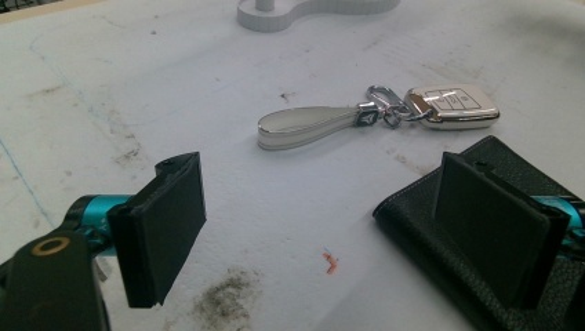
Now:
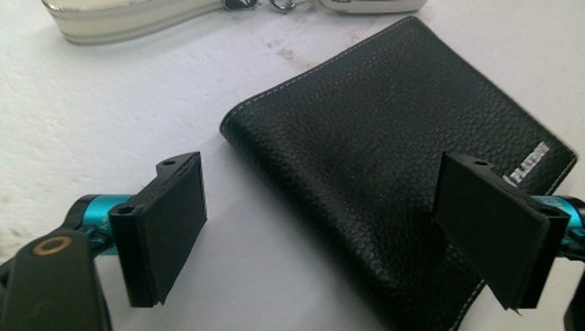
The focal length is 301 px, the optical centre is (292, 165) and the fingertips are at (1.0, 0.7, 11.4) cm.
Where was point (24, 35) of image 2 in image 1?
[235, 143]
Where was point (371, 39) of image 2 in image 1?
[466, 152]
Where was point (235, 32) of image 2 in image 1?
[363, 142]
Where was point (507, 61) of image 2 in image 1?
[570, 166]
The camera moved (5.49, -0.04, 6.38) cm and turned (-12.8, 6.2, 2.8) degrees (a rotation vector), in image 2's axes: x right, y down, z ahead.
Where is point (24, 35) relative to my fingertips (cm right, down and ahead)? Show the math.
In image 1: (235, 143)
Lens distortion: small
With the camera's turn undone = (235, 143) rotated by (12.8, -6.2, -2.8) degrees = (194, 75)
Disparity in x = 194 - 24 = 170 px
Pixels from centre = 194 - 292 = -98 px
Depth = (focal length * move right - pixels from centre * move ahead) / disparity = (301 * 5.49 - (-98) * 6.38) / 170 = (1652.49 - (-625.24)) / 170 = 2277.73 / 170 = 13.4 cm
Right of the camera ~ -12.1 cm
Down from the camera ~ -5.9 cm
From the fingertips = (right, down, depth) - fingertips = (-12.1, -5.9, 13.4) - (1.0, 0.7, 11.4) = (-13.1, -6.6, 2.0) cm
Would the fingertips close on that exact spot? no
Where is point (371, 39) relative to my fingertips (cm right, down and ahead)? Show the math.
In image 1: (466, 152)
Lens distortion: small
With the camera's turn undone = (466, 152) rotated by (12.8, -6.2, -2.8) degrees = (428, 78)
Disparity in x = 428 - 371 = 57 px
Pixels from centre = 428 - 292 = 136 px
Depth = (focal length * move right - pixels from centre * move ahead) / disparity = (301 * 5.49 - 136 * 6.38) / 57 = (1652.49 - 867.68) / 57 = 784.81 / 57 = 13.8 cm
Right of the camera = (x - centre x) * depth / focal length = (371 - 292) * 13.8 / 301 = 3.6 cm
Down from the camera = (y - centre y) * depth / focal length = (39 - 165) * 13.8 / 301 = -5.8 cm
From the fingertips = (right, down, depth) - fingertips = (3.6, -5.8, 13.8) - (1.0, 0.7, 11.4) = (2.6, -6.5, 2.4) cm
Would the fingertips close on that exact spot? no
